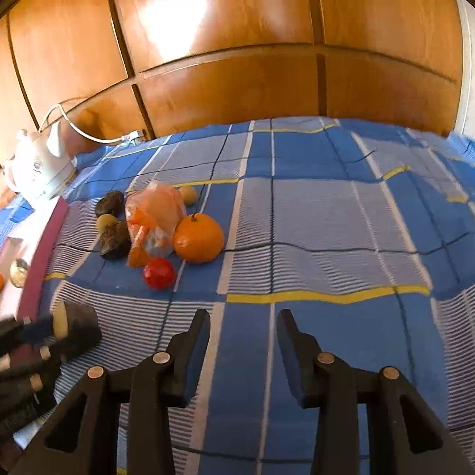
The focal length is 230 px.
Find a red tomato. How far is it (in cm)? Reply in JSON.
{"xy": [159, 274], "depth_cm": 16.4}
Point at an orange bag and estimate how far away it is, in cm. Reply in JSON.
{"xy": [155, 210], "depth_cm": 16.6}
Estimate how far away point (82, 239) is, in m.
0.238
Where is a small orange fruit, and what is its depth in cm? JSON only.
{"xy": [197, 238], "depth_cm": 17.0}
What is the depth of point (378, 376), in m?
0.061
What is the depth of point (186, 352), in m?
0.079
